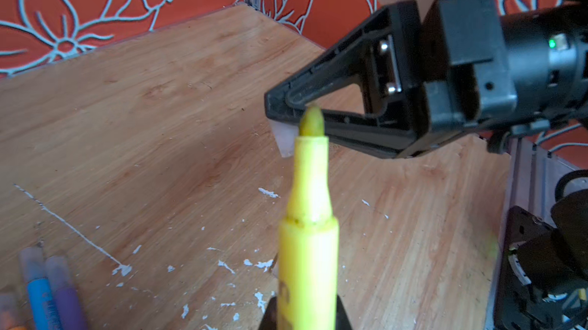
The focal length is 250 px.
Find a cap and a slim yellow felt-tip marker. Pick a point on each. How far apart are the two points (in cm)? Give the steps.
Cap: at (30, 254), depth ≈ 24.3 cm
Slim yellow felt-tip marker: at (309, 225), depth ≈ 6.0 cm
Difference across the image ≈ 27.1 cm
Depth difference = 24.3 − 6.0 = 18.3 cm
Distance = √(difference across the image² + depth difference²) = √(27.1² + 18.3²) = 32.7 cm
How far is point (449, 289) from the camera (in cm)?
30.7
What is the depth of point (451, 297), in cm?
30.2
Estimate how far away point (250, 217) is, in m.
0.32
